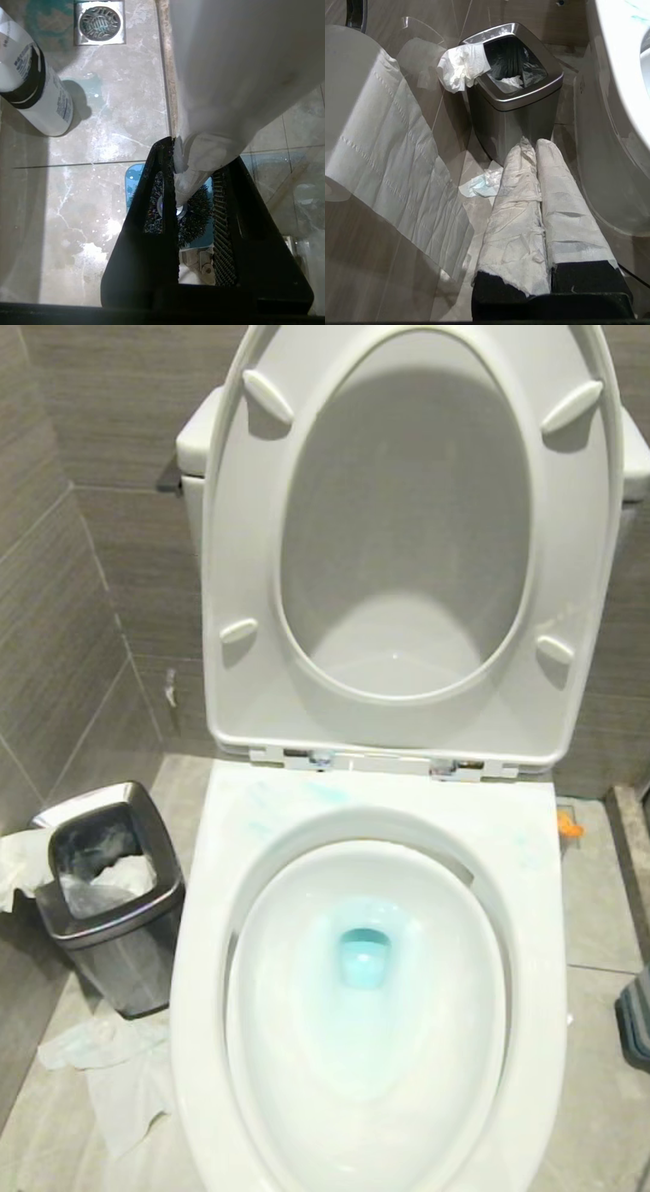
<question>What's the z-distance of pixel (550,101) from the camera (millimeters)? Just the number.</question>
<answer>629</answer>
<question>Estimate the distance from the camera to pixel (469,137). I need it in millimeters. Just the number.</question>
<answer>920</answer>
<question>How far away does pixel (336,186) sit from the point where this was shot (millimeters)? Just the number.</question>
<answer>173</answer>
<question>How much distance lies between pixel (589,186) and pixel (550,101), point to point (millimeters)? Just the number.</question>
<answer>277</answer>
<question>Is pixel (443,243) more in the foreground than pixel (589,186)? True or false?</question>
<answer>True</answer>
<question>depth of pixel (454,91)
I need it in millimeters. Just the number.</question>
<answer>629</answer>
<question>How much distance separates the camera from pixel (373,193) (millimeters)? Just the number.</question>
<answer>204</answer>
